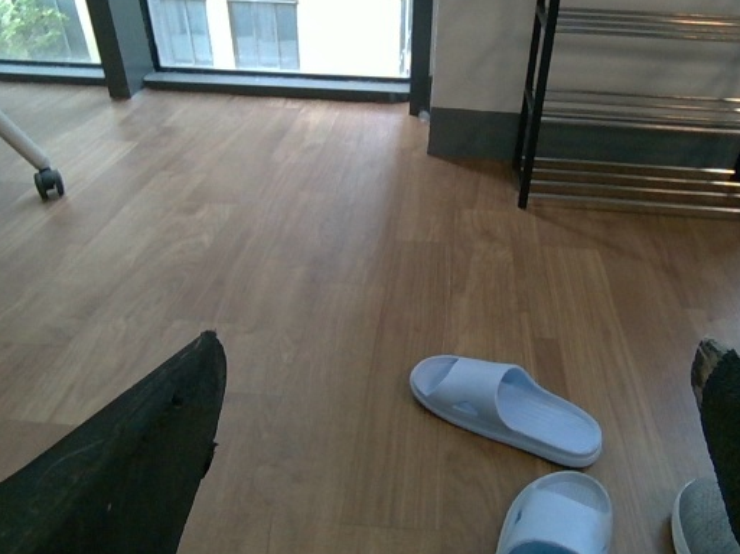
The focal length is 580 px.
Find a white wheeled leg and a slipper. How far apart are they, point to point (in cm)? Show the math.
White wheeled leg: pixel (48, 179), depth ≈ 118.3 cm
Slipper: pixel (494, 400), depth ≈ 66.4 cm
Offset in the image plane ≈ 89.2 cm
Depth offset = 118.3 - 66.4 = 51.9 cm
Distance = √(offset in the image plane² + depth offset²) = √(89.2² + 51.9²) = 103.2 cm
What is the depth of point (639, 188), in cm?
117.5
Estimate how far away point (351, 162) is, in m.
1.311
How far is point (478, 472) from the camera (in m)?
0.649
